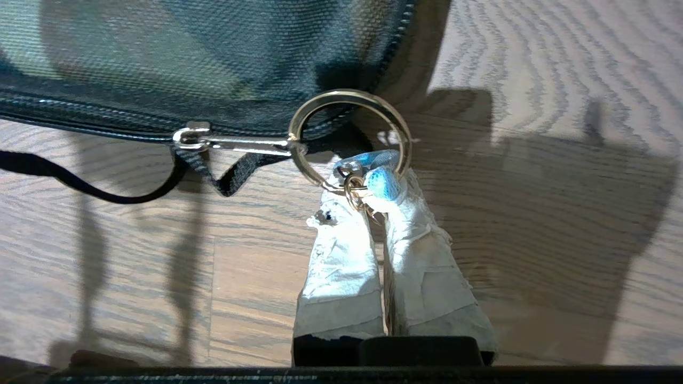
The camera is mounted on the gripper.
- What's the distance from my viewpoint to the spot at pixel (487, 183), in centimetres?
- roughly 26.3 centimetres
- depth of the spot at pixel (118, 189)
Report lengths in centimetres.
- roughly 30.0 centimetres
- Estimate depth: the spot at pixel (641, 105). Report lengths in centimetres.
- roughly 23.7 centimetres
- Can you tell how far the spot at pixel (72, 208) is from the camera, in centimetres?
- roughly 31.1 centimetres
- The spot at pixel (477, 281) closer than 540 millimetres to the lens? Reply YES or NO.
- YES
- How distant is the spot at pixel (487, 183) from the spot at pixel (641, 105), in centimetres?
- roughly 11.4 centimetres
